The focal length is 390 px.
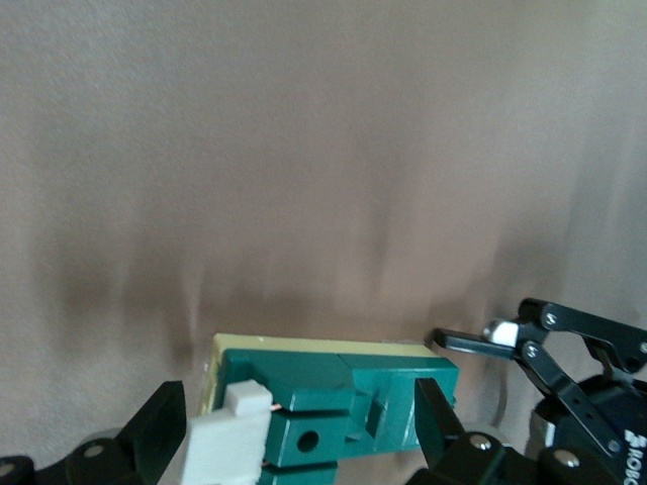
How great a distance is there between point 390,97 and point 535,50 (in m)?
0.106

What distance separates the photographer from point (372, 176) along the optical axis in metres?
0.192

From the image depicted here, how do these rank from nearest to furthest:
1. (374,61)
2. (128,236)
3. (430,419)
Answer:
(430,419) < (128,236) < (374,61)

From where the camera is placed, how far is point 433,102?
0.656 ft

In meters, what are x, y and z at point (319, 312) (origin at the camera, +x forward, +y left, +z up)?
(0.192, 0.003, -0.034)

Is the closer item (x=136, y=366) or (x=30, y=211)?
(x=30, y=211)

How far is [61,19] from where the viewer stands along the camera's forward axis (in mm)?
129

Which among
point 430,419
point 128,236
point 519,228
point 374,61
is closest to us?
point 430,419

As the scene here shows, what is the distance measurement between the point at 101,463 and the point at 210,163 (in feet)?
0.351

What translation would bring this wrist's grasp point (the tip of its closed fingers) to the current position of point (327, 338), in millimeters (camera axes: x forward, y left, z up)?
(33, -11, 12)

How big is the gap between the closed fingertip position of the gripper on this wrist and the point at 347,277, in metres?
0.058

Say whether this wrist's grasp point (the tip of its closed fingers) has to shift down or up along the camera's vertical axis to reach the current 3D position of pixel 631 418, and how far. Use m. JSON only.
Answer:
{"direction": "down", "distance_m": 0.020}

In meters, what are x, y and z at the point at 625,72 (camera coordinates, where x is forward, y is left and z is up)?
(0.264, -0.204, 0.117)

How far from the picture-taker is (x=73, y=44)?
0.132 meters

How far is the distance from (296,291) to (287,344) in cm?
2.4

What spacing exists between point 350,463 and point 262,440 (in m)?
0.103

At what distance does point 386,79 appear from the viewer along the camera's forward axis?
0.610 ft

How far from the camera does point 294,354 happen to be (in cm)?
16.9

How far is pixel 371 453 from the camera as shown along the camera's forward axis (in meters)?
0.177

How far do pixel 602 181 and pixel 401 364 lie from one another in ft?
0.684

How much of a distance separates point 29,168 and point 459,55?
0.198 metres

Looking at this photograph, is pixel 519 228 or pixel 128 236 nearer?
pixel 128 236

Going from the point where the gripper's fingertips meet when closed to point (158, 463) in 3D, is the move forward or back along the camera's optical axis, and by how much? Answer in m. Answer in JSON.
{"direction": "back", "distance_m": 0.039}

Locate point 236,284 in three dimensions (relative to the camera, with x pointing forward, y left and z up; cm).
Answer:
(17.1, 3.9, -1.8)

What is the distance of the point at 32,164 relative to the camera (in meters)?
0.133

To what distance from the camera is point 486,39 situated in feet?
0.683
